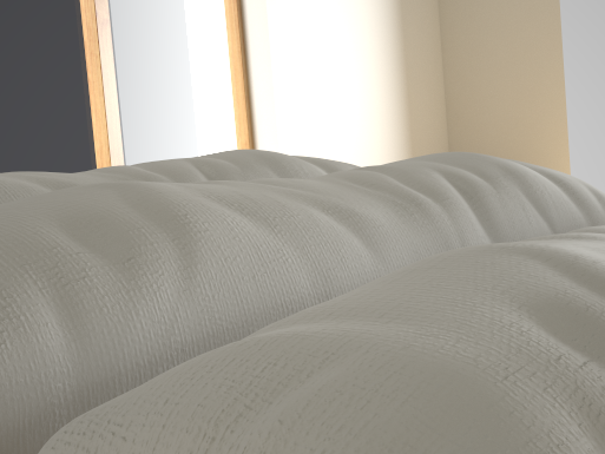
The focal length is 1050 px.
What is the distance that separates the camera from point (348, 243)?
16.8 inches

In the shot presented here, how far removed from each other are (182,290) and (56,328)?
55 millimetres

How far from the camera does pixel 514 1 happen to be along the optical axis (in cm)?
620

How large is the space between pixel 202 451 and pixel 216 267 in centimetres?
15

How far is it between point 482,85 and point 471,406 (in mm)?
6288

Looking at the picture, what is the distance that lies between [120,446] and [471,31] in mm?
6335

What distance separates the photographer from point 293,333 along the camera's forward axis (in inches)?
9.3

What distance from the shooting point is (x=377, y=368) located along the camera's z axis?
8.3 inches

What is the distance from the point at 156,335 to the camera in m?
0.32

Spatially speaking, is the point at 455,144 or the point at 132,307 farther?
the point at 455,144

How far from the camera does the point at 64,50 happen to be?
144 inches

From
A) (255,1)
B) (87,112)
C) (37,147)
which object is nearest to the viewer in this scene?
(37,147)

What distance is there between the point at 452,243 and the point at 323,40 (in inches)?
183

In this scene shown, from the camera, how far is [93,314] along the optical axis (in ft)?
1.00

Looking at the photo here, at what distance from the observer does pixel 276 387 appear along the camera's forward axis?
21 cm

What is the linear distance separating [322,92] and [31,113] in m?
1.85

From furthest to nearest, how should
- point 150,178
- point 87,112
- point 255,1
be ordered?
point 255,1, point 87,112, point 150,178

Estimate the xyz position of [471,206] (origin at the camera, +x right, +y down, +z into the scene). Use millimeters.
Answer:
(85, -10, 530)

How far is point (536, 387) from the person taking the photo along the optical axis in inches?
8.4

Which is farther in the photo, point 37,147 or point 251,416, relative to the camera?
point 37,147

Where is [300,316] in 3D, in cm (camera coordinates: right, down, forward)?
(0, 2, 26)

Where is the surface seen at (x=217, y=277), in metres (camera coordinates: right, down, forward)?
(-0.03, 0.02, 0.35)

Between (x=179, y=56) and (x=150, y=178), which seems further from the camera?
(x=179, y=56)
